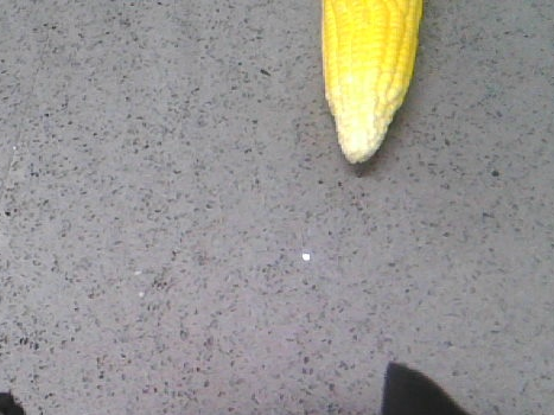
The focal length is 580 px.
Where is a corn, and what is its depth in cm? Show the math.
Position in the image: (367, 65)
Edges: (324, 82), (411, 82)
Size in pixels = 411 - 324 = 87 px
Actual size ≈ 4.0 cm
Distance = focal length × actual size / size in pixels = 580 × 4.0 / 87 = 26.7 cm
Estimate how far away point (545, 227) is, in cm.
27.3
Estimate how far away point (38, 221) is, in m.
0.281
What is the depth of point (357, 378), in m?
0.244
